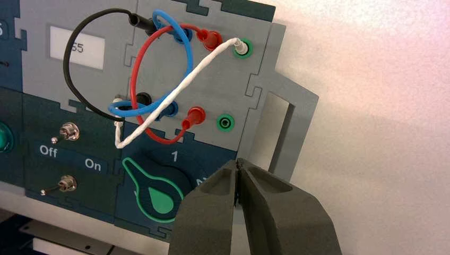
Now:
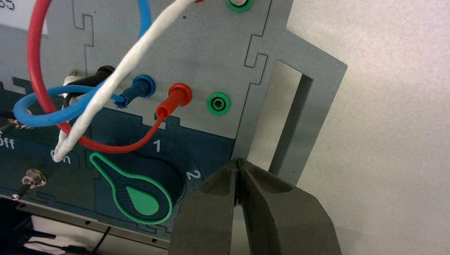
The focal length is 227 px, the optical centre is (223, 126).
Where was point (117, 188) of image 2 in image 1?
[140, 188]
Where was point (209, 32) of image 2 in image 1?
[220, 71]
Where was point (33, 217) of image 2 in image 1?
[35, 239]
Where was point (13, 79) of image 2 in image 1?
[69, 101]
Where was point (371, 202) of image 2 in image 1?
[359, 222]
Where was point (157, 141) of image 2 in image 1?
[175, 152]
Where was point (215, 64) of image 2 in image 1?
[224, 93]
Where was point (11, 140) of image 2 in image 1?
[55, 150]
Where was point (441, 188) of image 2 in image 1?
[418, 209]
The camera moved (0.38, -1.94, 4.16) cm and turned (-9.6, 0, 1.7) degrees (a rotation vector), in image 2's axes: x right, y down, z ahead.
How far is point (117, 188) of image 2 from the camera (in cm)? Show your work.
Match in image 1: (140, 188)
Lens distortion: small
Without the rotation = (140, 188) rotated by (9.6, 0, -1.7) degrees = (144, 151)
Shift in y = 151 - 188 = -37 px
Pixels from centre = 151 - 126 = 25 px
Depth = (focal length * move down - pixels from centre * move ahead) / shift = (227 * (-1.94) - 25 * 4.16) / (-37) = (-440.38 - 104) / (-37) = -544.38 / (-37) = 14.7 cm
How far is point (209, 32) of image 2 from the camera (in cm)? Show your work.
Match in image 1: (220, 71)
Lens distortion: small
Without the rotation = (220, 71) rotated by (9.6, 0, -1.7) degrees = (218, 29)
Shift in x = 218 - 209 = 9 px, too small to triangulate
Estimated depth ~ 12.2 cm
